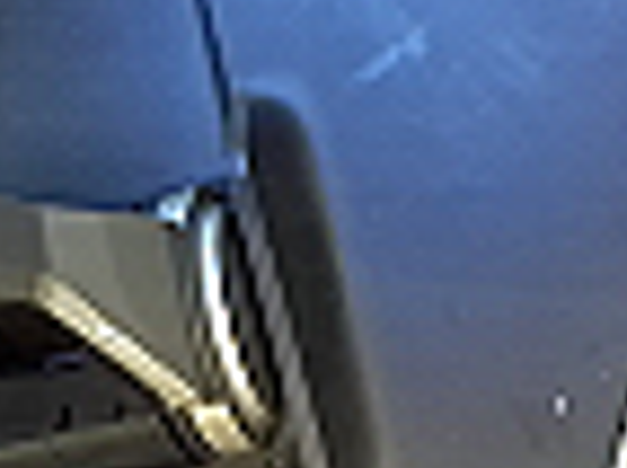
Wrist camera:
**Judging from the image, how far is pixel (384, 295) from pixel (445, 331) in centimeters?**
3.2

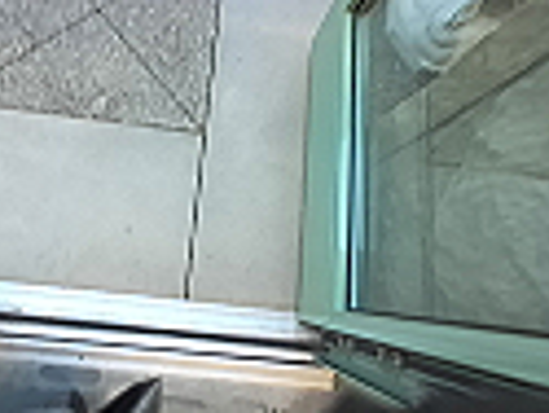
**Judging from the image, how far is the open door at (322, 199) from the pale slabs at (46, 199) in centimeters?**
69.9

